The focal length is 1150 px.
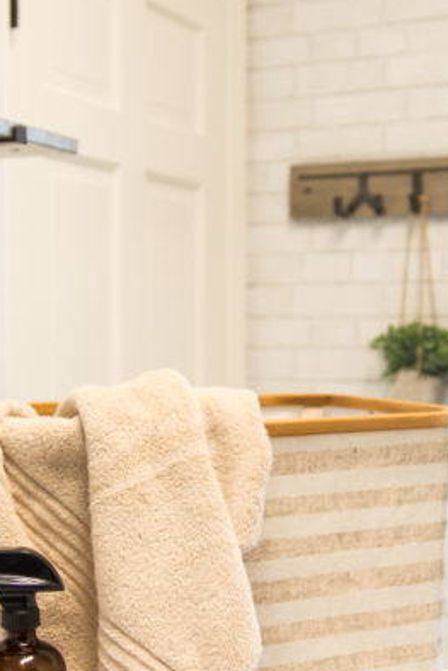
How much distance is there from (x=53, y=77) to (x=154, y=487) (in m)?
1.37

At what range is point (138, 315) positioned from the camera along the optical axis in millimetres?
2486

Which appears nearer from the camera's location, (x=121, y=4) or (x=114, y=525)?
(x=114, y=525)

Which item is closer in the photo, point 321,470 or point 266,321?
point 321,470

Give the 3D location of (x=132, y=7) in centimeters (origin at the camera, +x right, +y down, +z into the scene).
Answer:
(-20, -70, 247)

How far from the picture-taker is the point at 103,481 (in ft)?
3.38

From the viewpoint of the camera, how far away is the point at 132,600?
101cm

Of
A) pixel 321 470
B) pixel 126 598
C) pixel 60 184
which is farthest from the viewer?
pixel 60 184

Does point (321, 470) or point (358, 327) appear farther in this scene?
point (358, 327)

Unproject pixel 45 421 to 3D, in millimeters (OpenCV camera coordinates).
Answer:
(-167, 81, 1067)

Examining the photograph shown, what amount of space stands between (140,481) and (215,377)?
1768mm

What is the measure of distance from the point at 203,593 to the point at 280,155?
6.54 feet

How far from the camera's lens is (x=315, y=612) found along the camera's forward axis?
120cm

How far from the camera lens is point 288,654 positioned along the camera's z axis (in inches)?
46.7

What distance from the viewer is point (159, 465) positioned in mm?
1036

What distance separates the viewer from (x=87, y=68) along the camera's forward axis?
91.7 inches

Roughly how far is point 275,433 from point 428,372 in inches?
60.7

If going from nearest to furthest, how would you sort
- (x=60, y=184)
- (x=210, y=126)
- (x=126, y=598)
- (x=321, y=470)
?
1. (x=126, y=598)
2. (x=321, y=470)
3. (x=60, y=184)
4. (x=210, y=126)

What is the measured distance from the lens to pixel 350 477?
122 centimetres

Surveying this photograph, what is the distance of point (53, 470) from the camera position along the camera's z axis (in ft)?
3.51

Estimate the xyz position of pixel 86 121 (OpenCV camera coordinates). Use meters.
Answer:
(-0.28, -0.43, 2.31)

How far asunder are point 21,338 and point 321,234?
100 cm

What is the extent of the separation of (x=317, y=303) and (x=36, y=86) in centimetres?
97
